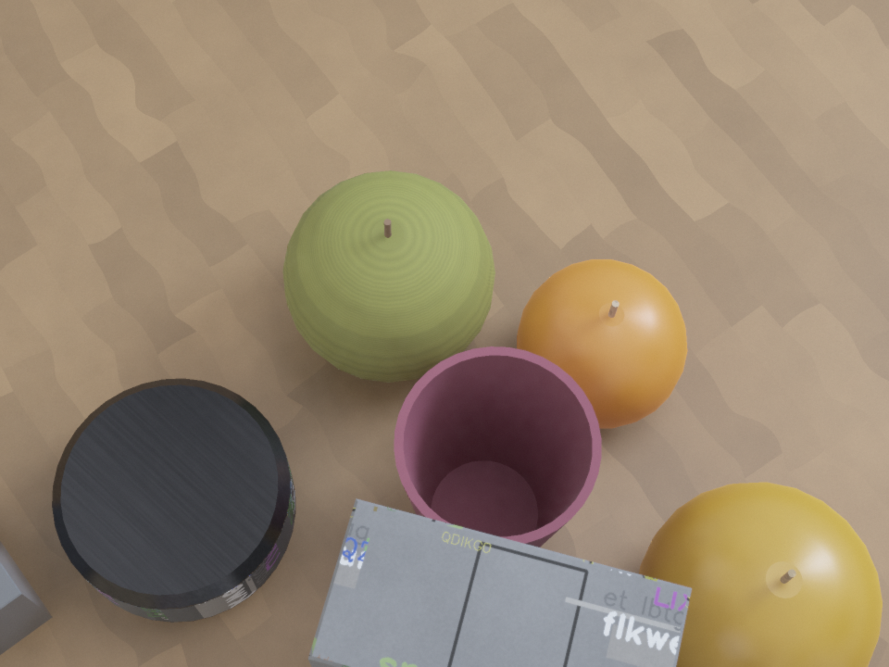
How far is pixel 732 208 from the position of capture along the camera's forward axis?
588 mm

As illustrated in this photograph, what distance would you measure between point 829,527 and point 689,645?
61mm

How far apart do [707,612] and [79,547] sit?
8.53 inches

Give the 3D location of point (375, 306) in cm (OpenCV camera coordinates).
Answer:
(-2.4, -1.0, 49.6)

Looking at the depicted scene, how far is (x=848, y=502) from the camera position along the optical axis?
54.3 cm

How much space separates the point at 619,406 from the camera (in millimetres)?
510

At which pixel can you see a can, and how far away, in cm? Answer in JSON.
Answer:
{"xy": [175, 499], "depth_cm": 50.1}

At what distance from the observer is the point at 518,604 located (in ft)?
1.140

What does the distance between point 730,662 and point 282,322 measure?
221 millimetres

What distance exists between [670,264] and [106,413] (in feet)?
0.761

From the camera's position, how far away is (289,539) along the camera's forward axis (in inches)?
20.71

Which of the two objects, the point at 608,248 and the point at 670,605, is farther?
the point at 608,248

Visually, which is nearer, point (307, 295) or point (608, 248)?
point (307, 295)

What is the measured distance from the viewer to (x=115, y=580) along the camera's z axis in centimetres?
49.0

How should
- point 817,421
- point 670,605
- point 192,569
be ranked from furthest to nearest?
point 817,421 → point 192,569 → point 670,605

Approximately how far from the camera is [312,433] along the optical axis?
0.548 metres

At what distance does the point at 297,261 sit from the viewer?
51.1 cm

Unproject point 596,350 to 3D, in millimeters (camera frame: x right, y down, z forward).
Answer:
(54, 6, 502)
